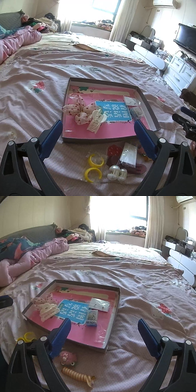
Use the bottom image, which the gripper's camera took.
What's the range from the camera to pixel (74, 225)? Roughly is fine. Write numbers in words.
two hundred thirty-three centimetres
How far is it from pixel (138, 347) over to pixel (84, 347)? Roughly is fine. Write numbers in words.
thirteen centimetres
At what distance from the camera does pixel (72, 276) appear? Roughly is fine. Write numbers in words.
forty-nine centimetres
From the camera, how far is pixel (138, 347)? Roughly is fine. Write numbers in words.
eighteen centimetres
Which would the camera see as farther away: pixel (74, 219) or pixel (84, 347)?
pixel (74, 219)
Check whether the distance from the camera to pixel (83, 263) exceeds 100 centimetres.
no
Estimate how far pixel (72, 276) lies from pixel (83, 263) in the physical scene. Roughly is fine. Write numbers in words.
nineteen centimetres
Say the depth of pixel (128, 265). Roughly is fine. Write numbers in words.
fifty-seven centimetres
